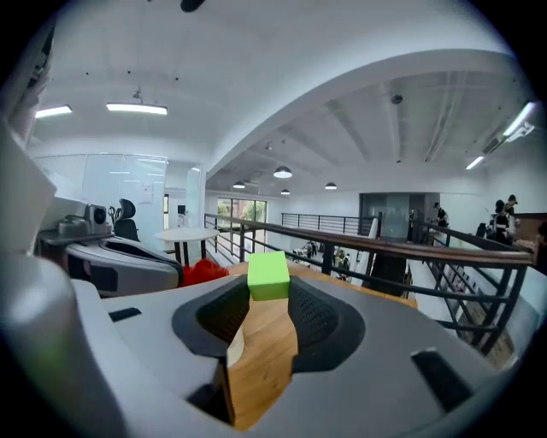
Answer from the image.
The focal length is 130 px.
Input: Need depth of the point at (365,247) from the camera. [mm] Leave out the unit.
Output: 649
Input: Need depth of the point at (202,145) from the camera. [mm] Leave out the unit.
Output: 3090
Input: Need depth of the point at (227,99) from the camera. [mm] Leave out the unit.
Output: 2192
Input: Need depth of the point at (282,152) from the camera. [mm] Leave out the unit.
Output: 4867
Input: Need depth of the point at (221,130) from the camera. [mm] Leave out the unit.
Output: 2558
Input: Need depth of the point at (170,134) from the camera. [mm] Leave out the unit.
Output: 2561
